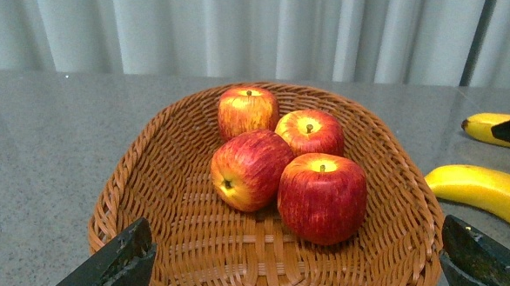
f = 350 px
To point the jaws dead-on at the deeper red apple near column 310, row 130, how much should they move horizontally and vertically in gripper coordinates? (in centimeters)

right by 4.0 and down by 8.1

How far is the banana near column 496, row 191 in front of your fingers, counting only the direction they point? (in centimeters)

17.9

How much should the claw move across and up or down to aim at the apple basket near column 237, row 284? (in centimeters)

left by 2.4 and down by 13.8

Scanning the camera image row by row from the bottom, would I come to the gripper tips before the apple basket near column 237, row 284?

no

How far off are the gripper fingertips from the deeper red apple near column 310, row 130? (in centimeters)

23.4

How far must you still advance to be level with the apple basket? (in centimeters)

8.8

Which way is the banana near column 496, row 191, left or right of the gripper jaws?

right

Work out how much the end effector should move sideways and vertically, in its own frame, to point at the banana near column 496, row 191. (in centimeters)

right by 21.2 and down by 12.5

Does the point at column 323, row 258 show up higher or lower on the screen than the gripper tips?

lower

